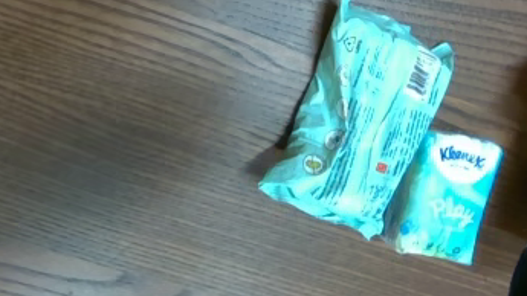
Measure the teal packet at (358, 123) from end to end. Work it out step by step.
Real size ≈ 12.0 cm
Opposite edges: (317, 217), (402, 25)
Size in pixels = sqrt((402 - 317)^2 + (217 - 25)^2) = 210 px
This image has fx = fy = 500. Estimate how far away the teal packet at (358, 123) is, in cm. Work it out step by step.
Depth = focal length * real size / size in pixels = 500 * 12.0 / 210 = 28.6 cm
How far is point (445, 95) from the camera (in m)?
0.306
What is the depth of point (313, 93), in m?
0.288
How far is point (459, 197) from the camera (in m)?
0.283
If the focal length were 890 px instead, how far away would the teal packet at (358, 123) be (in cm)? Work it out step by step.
Depth = focal length * real size / size in pixels = 890 * 12.0 / 210 = 50.9 cm
